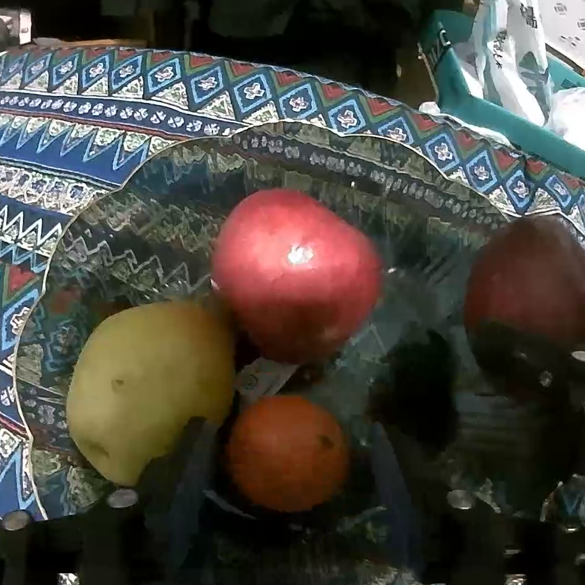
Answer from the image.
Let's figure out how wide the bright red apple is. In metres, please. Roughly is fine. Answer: 0.07
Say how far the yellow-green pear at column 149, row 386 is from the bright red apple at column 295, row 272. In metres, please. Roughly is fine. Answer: 0.06
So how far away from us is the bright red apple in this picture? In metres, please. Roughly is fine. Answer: 0.13
